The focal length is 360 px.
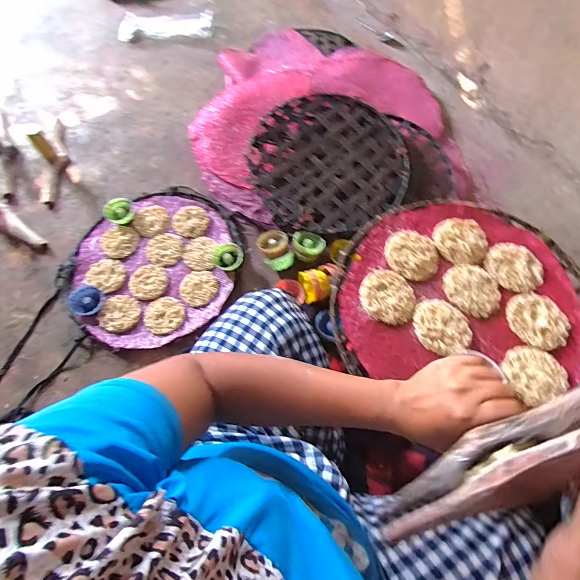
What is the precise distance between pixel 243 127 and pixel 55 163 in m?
0.468

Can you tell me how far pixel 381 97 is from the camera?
904 millimetres

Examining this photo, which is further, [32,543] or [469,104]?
[469,104]

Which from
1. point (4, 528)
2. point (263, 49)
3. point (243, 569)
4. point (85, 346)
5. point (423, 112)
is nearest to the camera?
point (4, 528)

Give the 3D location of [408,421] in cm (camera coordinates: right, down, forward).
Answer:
(10.9, 12.0, 32.9)

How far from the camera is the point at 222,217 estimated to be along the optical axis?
811 mm

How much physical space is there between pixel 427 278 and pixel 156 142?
0.749 meters

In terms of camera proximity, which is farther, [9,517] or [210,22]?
[210,22]

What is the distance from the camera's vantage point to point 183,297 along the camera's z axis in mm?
729

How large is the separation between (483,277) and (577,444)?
323 millimetres

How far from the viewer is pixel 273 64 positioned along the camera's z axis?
39.27 inches

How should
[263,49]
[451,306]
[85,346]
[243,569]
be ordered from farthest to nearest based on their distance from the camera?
[263,49], [85,346], [451,306], [243,569]

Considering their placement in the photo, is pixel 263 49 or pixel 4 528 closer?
pixel 4 528

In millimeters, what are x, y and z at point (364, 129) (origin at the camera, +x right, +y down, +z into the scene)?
(177, -379, 848)

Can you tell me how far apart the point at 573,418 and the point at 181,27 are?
4.394 ft

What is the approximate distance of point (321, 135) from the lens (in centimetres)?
84.1

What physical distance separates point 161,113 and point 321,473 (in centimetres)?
96.5

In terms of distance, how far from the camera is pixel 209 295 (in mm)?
730

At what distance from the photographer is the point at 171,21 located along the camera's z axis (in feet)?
3.635

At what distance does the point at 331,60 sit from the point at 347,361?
87.8 centimetres

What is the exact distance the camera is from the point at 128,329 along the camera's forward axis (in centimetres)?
69.6

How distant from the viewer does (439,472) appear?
309mm

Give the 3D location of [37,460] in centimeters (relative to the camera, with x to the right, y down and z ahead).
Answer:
(-13.4, 9.1, 19.1)
